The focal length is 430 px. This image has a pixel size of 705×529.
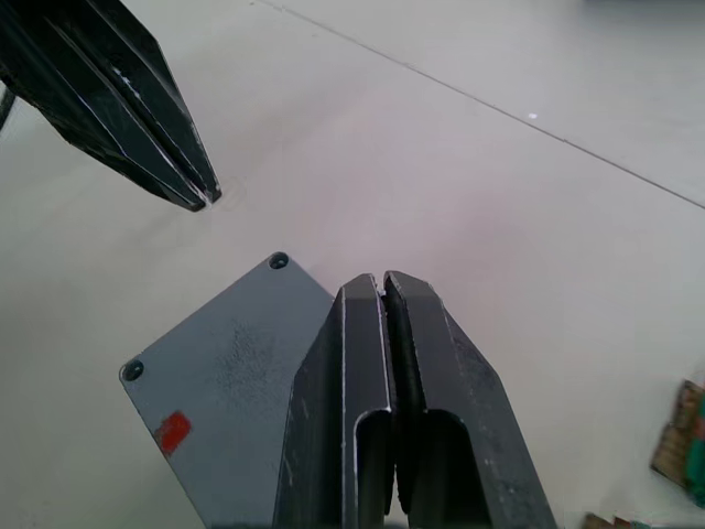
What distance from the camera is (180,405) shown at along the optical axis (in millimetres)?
134

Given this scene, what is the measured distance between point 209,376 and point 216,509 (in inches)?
1.53

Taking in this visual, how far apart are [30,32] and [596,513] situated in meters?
0.222

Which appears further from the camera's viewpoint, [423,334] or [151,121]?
[151,121]

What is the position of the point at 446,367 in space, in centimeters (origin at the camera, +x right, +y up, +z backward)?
(1.4, -1.6, -6.4)

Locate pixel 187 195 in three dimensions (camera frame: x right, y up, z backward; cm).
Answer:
(-3.9, 1.6, -10.5)

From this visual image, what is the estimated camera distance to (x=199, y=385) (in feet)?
0.450

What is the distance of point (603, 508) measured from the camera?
15.5 centimetres

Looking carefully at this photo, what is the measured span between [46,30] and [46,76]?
12 mm

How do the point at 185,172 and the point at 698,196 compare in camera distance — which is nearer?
the point at 185,172

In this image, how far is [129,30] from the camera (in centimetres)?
10.6

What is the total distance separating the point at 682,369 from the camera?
179 mm

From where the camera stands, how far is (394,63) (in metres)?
0.360

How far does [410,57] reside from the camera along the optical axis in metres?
0.363

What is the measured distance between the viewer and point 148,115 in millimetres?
103

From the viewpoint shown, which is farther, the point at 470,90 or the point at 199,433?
the point at 470,90

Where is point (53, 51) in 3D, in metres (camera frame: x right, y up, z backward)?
(-0.067, 0.047, -0.096)

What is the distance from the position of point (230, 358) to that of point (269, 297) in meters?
0.025

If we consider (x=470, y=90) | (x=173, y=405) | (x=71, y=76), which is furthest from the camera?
(x=470, y=90)

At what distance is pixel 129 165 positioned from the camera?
10.0 centimetres

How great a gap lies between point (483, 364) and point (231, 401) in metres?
0.091

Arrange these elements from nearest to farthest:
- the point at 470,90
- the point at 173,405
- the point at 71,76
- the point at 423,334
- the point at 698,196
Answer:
the point at 423,334, the point at 71,76, the point at 173,405, the point at 698,196, the point at 470,90
